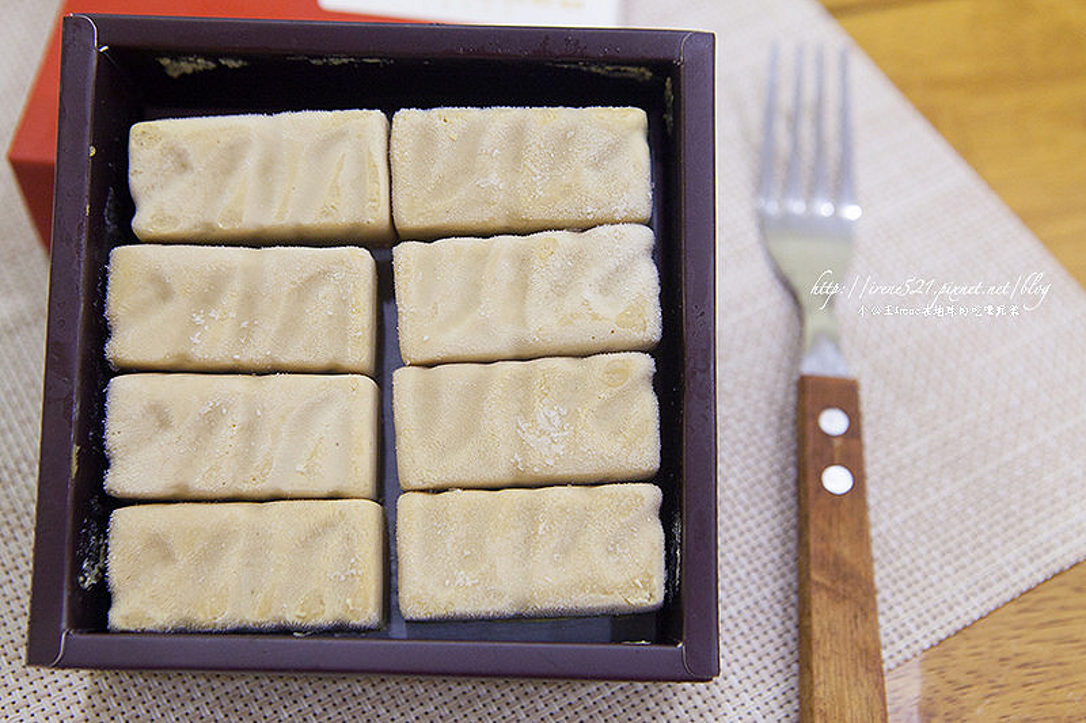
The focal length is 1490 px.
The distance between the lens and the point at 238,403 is thirty-two centimetres.
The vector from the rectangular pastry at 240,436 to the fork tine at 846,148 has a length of seventeen centimetres.
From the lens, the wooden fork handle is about thirty-four centimetres away.
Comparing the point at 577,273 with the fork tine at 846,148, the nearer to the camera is the point at 577,273.
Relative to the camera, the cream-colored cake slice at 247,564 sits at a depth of thirty-one centimetres.
